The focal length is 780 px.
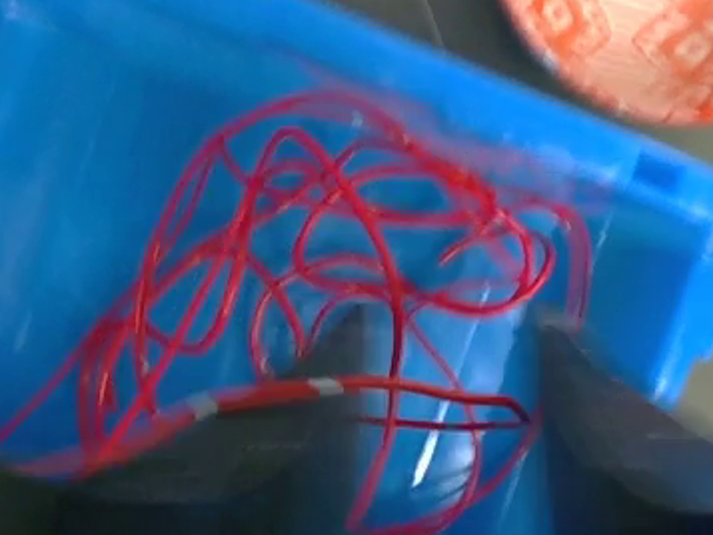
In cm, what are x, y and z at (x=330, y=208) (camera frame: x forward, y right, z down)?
(25.3, -0.8, -1.9)

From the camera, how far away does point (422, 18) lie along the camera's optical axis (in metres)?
0.255

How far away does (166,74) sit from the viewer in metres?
0.243

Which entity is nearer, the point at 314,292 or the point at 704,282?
the point at 704,282

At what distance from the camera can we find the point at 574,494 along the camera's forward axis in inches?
3.07

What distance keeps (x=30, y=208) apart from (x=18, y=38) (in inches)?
1.97

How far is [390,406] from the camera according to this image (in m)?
0.255

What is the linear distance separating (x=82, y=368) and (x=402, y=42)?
15.9 centimetres

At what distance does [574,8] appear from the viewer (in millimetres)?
248

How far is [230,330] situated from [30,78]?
0.316 feet

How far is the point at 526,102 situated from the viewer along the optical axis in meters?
0.148

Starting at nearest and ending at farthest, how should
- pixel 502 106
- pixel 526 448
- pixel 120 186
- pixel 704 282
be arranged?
pixel 502 106 < pixel 704 282 < pixel 120 186 < pixel 526 448

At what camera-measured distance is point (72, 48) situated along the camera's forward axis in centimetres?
23.9

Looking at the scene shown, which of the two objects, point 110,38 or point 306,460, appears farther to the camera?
point 110,38

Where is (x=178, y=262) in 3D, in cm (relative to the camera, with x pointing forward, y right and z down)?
(25.0, -5.5, -0.2)

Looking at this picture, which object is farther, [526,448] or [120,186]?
[526,448]

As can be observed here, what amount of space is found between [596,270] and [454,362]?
0.058 meters

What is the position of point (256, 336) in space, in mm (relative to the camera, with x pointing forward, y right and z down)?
(254, -31, 22)

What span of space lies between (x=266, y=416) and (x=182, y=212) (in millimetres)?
165

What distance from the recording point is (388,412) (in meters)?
0.261

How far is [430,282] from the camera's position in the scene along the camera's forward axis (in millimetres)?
261

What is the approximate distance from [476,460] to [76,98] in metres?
0.175

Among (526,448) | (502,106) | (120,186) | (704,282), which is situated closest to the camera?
(502,106)
